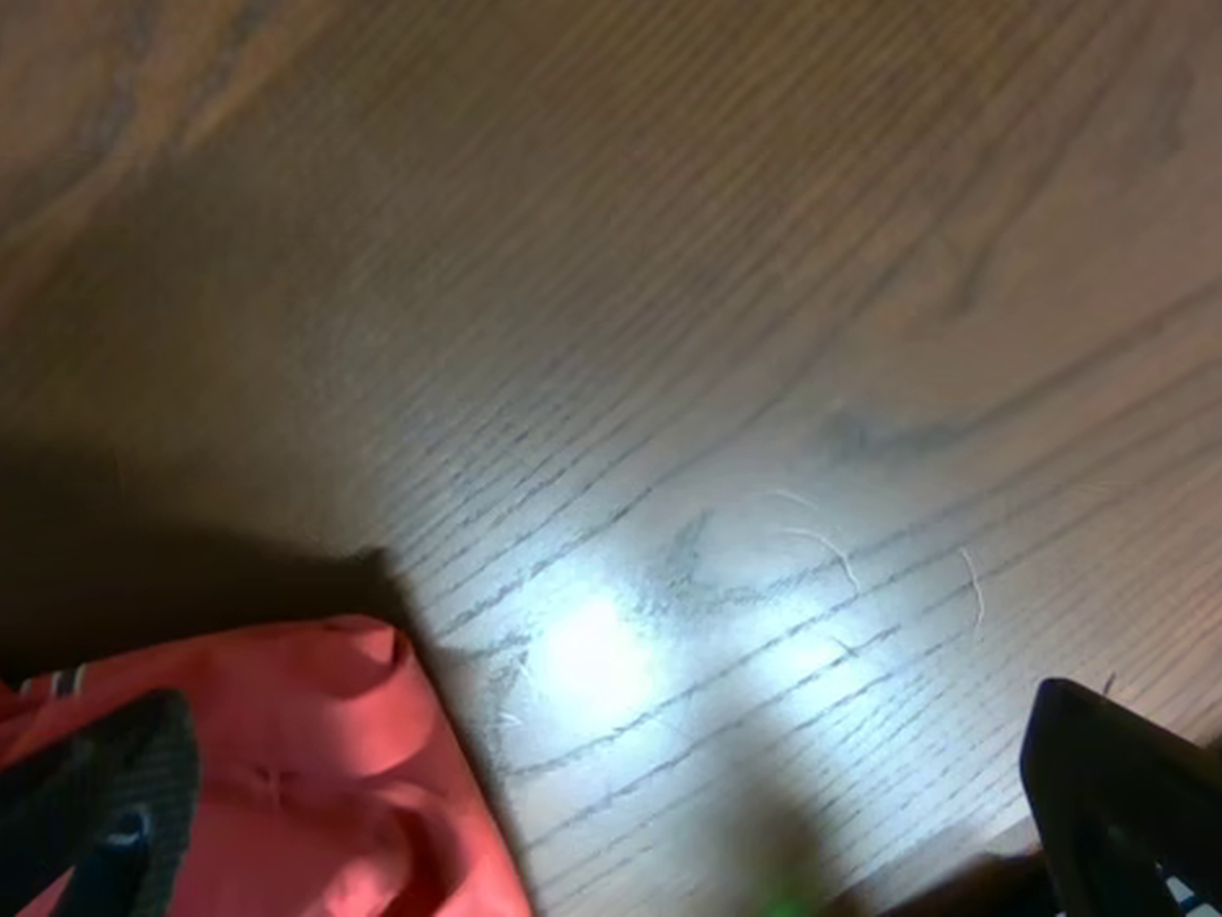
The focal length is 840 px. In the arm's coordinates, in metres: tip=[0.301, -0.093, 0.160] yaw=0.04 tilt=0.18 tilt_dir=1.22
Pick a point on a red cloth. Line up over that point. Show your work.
Red cloth: pixel (343, 827)
Going straight down, the gripper lands at: (568, 416)
Gap right in the picture ≈ -0.074 m
Gap up in the picture ≈ -0.129 m
Picture right, in the arm's axes = (cos(yaw), sin(yaw)) = (cos(0.04), sin(0.04)) = (0.999, 0.040)
Picture up, in the arm's axes = (-sin(yaw), cos(yaw)) = (-0.040, 0.999)
Move = gap right * picture right + gap up * picture up = -0.074 * (0.999, 0.040) + (-0.129) * (-0.040, 0.999) = (-0.069, -0.132) m
Goal = tip + move = (0.301, -0.093) + (-0.069, -0.132) = (0.232, -0.225) m
Distance to move = sqrt((-0.069)^2 + (-0.132)^2) = 0.149 m
Already lined up (within 0.02 m)? 0.149 >= 0.02, so no
